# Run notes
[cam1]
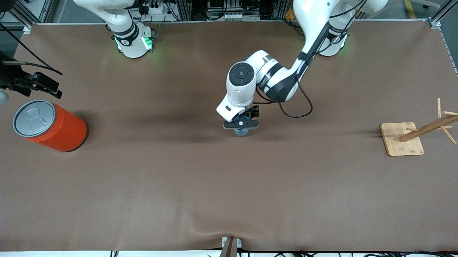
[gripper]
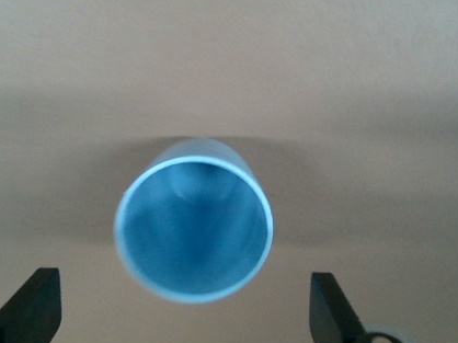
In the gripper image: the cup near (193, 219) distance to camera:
294 millimetres.
